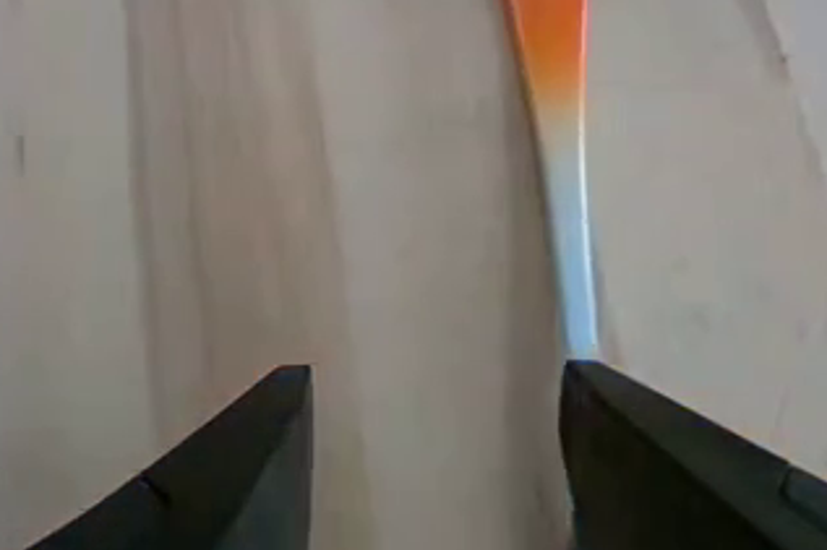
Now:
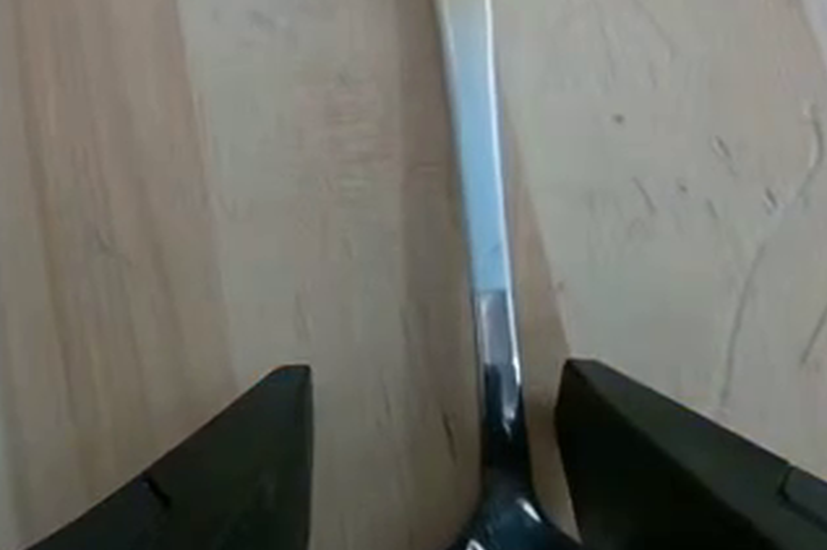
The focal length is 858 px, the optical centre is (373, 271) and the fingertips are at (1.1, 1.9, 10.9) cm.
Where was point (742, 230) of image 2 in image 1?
[778, 356]
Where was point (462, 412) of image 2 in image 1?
[554, 493]
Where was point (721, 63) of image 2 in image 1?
[762, 221]
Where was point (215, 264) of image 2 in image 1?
[350, 344]
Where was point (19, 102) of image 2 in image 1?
[185, 188]
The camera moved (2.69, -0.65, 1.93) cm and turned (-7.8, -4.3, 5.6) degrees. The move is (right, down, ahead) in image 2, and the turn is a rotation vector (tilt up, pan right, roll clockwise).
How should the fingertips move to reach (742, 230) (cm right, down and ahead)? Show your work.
Match in image 1: (778, 356)
Lens distortion: small
With the camera's turn undone = (778, 356) rotated by (7.8, 4.3, -5.6) degrees = (860, 195)
Disparity in x = 860 − 742 = 118 px
Pixels from centre = 860 − 373 = 487 px
Depth = (focal length × move right − pixels from centre × move ahead) ÷ disparity = (858 × 2.69 − 487 × 1.93) ÷ 118 = (2308.02 − 939.91) ÷ 118 = 1368.11 ÷ 118 = 11.6 cm
Right of the camera = (x − centre x) × depth ÷ focal length = (742 − 373) × 11.6 ÷ 858 = 5.0 cm
Down from the camera = (y − centre y) × depth ÷ focal length = (230 − 271) × 11.6 ÷ 858 = -0.6 cm
From the fingertips = (right, down, depth) − fingertips = (5.0, -0.6, 11.6) − (1.1, 1.9, 10.9) = (3.9, -2.5, 0.7) cm
Between the fingers? no
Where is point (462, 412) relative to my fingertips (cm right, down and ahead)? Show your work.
Match in image 1: (554, 493)
Lens distortion: small
With the camera's turn undone = (554, 493) rotated by (7.8, 4.3, -5.6) degrees = (632, 354)
Disparity in x = 632 − 462 = 170 px
Pixels from centre = 632 − 373 = 259 px
Depth = (focal length × move right − pixels from centre × move ahead) ÷ disparity = (858 × 2.69 − 259 × 1.93) ÷ 170 = (2308.02 − 499.87) ÷ 170 = 1808.15 ÷ 170 = 10.6 cm
Right of the camera = (x − centre x) × depth ÷ focal length = (462 − 373) × 10.6 ÷ 858 = 1.1 cm
Down from the camera = (y − centre y) × depth ÷ focal length = (412 − 271) × 10.6 ÷ 858 = 1.7 cm
From the fingertips = (right, down, depth) − fingertips = (1.1, 1.7, 10.6) − (1.1, 1.9, 10.9) = (0.0, -0.2, -0.3) cm
Between the fingers? yes
